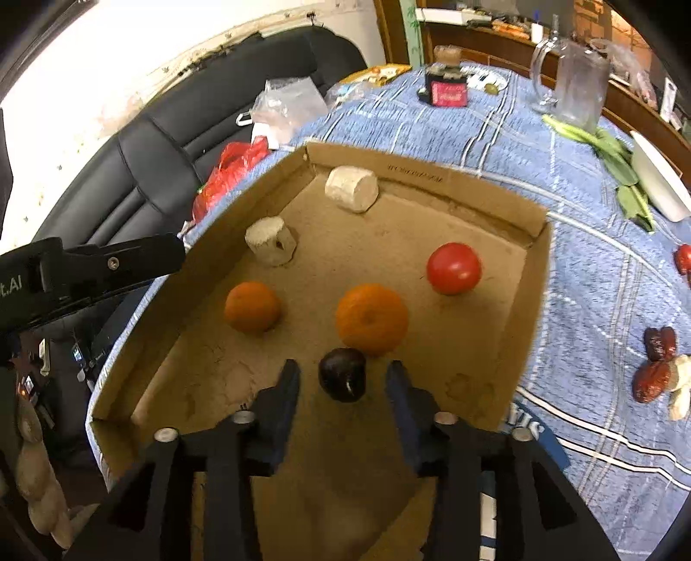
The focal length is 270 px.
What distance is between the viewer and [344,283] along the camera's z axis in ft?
0.549

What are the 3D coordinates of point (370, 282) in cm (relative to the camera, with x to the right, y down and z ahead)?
(1.8, -0.9, 16.4)

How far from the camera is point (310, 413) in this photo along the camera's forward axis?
0.134 meters

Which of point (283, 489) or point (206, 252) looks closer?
point (283, 489)

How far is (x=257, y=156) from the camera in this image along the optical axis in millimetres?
561

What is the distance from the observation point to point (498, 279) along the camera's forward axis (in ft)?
0.488

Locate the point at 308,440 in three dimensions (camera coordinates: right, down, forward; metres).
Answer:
(-0.018, 0.077, 0.127)

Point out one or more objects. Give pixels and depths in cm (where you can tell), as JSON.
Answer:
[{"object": "red tomato", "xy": [452, 268], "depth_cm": 13.3}, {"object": "small dark bottle", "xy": [447, 89], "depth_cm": 23.2}, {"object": "glass pitcher", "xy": [577, 80]}, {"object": "dark plum-like fruit", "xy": [343, 375], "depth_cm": 12.0}, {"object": "white plate", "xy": [657, 181]}, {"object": "shallow cardboard box", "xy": [422, 175], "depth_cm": 16.6}]

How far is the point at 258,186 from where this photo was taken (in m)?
0.188

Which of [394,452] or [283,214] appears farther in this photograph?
[283,214]

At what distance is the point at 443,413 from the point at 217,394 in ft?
0.444

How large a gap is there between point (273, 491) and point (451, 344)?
131mm

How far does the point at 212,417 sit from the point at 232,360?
0.135 ft

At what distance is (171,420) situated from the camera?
0.473 feet

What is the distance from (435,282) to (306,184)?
0.495ft

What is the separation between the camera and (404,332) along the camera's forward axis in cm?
12.7

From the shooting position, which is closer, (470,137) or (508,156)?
(508,156)

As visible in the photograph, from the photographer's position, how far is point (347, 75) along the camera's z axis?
82.6cm
